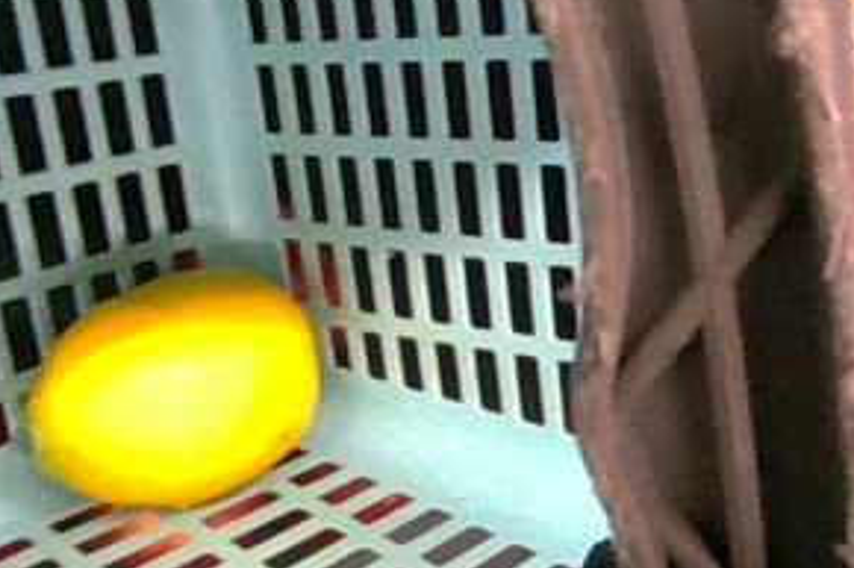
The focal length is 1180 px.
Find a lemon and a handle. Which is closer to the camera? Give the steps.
Lemon: pixel (175, 389), depth ≈ 30.1 cm
Handle: pixel (658, 192), depth ≈ 6.8 cm
Compare the depths: 6.8 < 30.1
Closer: handle
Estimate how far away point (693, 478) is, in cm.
6.9
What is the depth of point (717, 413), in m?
0.068
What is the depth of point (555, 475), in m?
0.309
